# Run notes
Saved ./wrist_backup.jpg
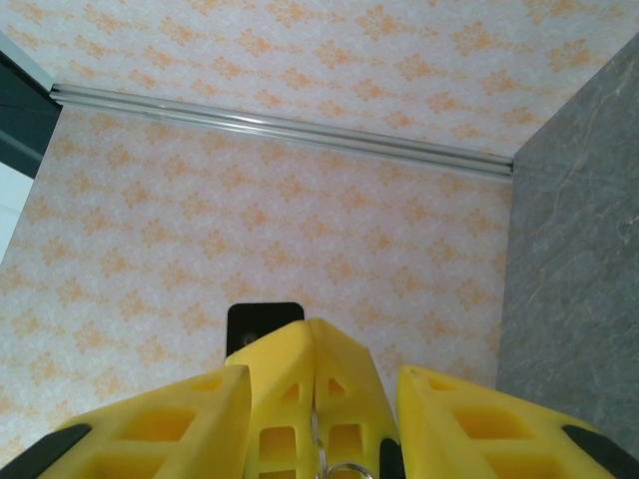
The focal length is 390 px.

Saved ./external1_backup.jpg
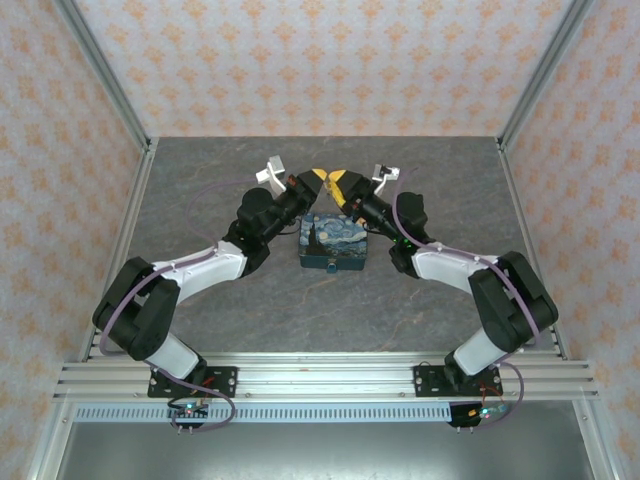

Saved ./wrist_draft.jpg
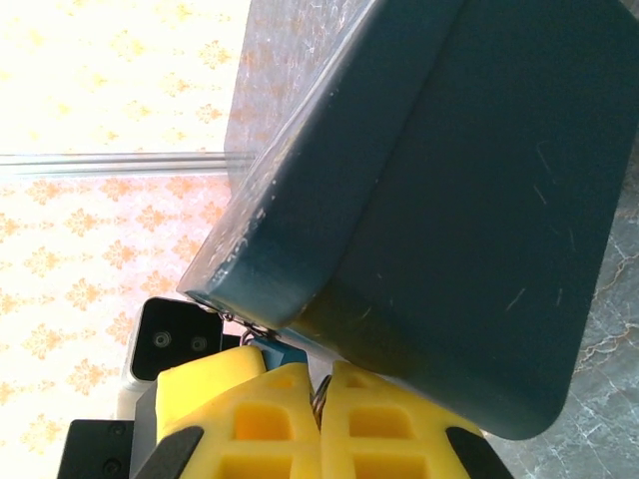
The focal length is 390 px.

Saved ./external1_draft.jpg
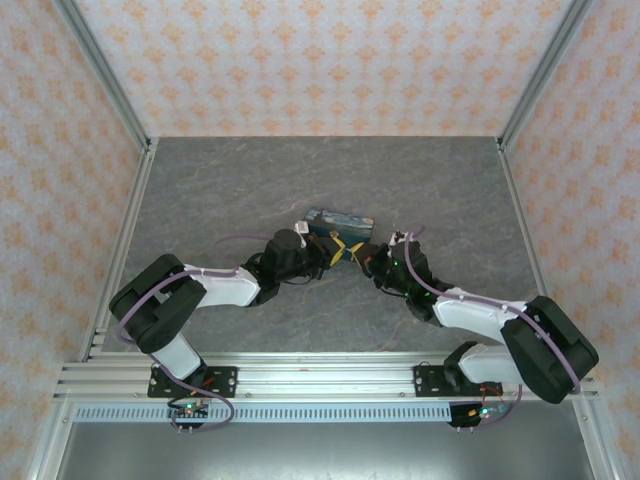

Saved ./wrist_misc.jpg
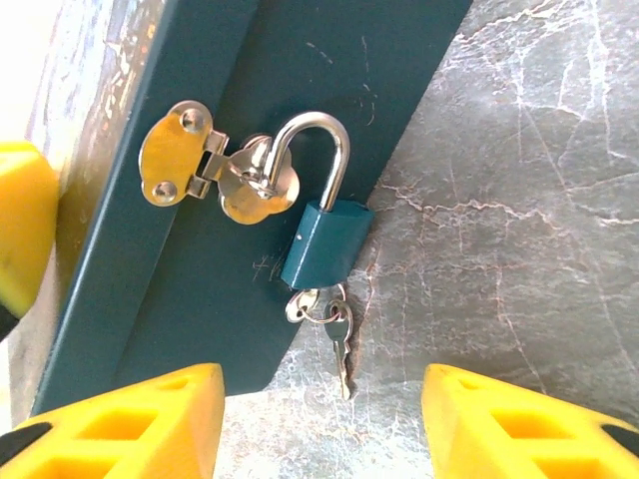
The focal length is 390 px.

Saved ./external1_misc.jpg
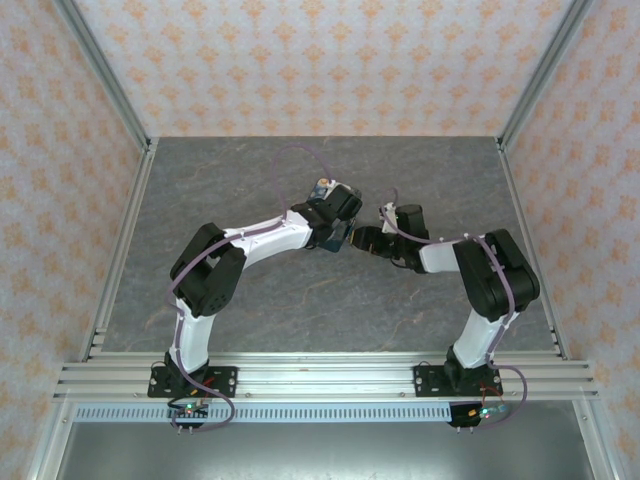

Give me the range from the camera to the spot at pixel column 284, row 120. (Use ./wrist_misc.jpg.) 0.095 metres
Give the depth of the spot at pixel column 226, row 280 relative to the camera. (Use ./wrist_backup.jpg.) 0.733 metres
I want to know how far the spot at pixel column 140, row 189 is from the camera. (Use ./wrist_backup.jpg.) 0.783 metres
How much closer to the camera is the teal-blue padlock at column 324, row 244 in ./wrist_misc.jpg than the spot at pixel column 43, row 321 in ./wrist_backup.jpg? 0.614 metres
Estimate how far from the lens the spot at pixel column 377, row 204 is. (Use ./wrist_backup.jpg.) 0.766 metres
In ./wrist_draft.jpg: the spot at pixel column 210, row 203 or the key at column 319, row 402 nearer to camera the key at column 319, row 402
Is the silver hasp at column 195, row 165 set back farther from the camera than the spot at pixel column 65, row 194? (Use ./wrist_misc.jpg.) no
